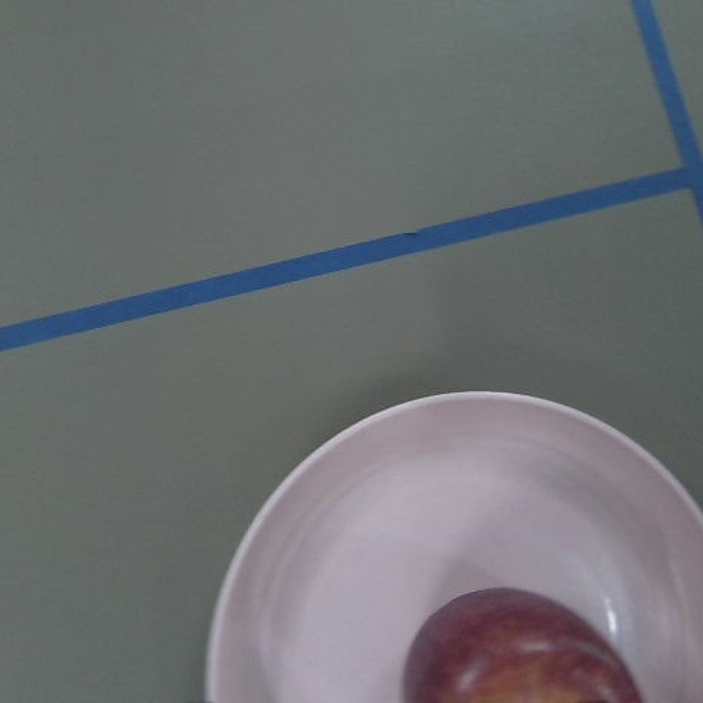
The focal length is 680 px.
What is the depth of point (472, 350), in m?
0.299
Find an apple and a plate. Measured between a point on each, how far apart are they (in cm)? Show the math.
Apple: pixel (498, 645), depth ≈ 21.8 cm
Plate: pixel (453, 494), depth ≈ 28.6 cm
Difference across the image ≈ 3.5 cm
Depth difference = 28.6 - 21.8 = 6.8 cm
Total distance = √(difference across the image² + depth difference²) = √(3.5² + 6.8²) = 7.6 cm
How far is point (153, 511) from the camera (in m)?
0.285
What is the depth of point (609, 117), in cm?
31.6
